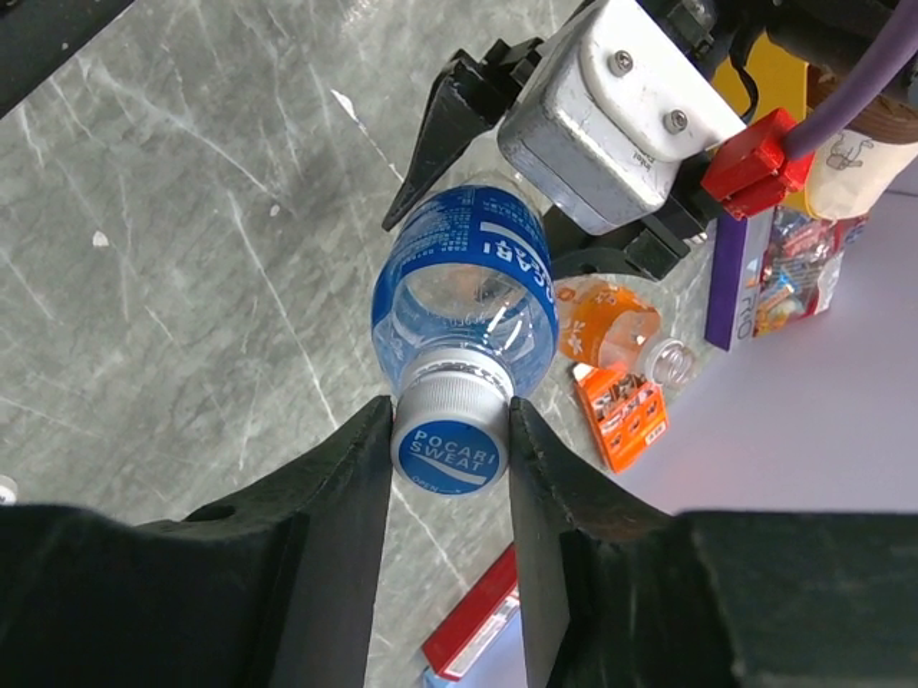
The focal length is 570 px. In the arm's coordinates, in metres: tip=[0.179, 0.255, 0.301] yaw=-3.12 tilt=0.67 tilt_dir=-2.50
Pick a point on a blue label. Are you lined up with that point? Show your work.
Blue label: pixel (448, 457)
Where the gripper would land, going straight down: (449, 410)
Error right in the image ≈ -0.009 m
Error up in the image ≈ -0.003 m
Image right, in the arm's axes = (cos(yaw), sin(yaw)) = (cos(-3.12), sin(-3.12)) = (-1.000, -0.022)
Image up, in the arm's axes = (-sin(yaw), cos(yaw)) = (0.022, -1.000)
Move = error right × image right + error up × image up = -0.009 × (-1.000, -0.022) + (-0.003) × (0.022, -1.000) = (0.009, 0.003) m
Goal = tip + move = (0.179, 0.255) + (0.009, 0.003) = (0.188, 0.258) m
Length of the move = √(0.009² + 0.003²) = 0.009 m
Lined up (within 0.02 m)? 0.009 < 0.02, so yes
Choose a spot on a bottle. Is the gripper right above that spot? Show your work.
Bottle: pixel (464, 297)
Where the gripper would land, going straight down: (449, 410)
Error right in the image ≈ 0.017 m
Error up in the image ≈ 0.020 m
Image right, in the arm's axes = (cos(yaw), sin(yaw)) = (cos(-3.12), sin(-3.12)) = (-1.000, -0.022)
Image up, in the arm's axes = (-sin(yaw), cos(yaw)) = (0.022, -1.000)
Move = error right × image right + error up × image up = 0.017 × (-1.000, -0.022) + 0.020 × (0.022, -1.000) = (-0.017, -0.020) m
Goal = tip + move = (0.179, 0.255) + (-0.017, -0.020) = (0.162, 0.235) m
Length of the move = √((-0.017)² + (-0.020)²) = 0.026 m
Lined up (within 0.02 m)? 0.026 ≥ 0.02, so no
